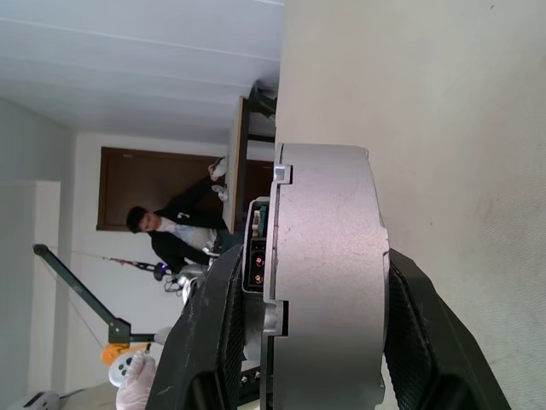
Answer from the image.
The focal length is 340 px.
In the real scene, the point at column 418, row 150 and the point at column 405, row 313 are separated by 16.6 cm, point to point.
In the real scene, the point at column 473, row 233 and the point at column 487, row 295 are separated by 3.0 cm, point to point.
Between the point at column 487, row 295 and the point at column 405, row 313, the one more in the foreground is the point at column 405, row 313.
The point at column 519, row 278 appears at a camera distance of 14.5 cm.
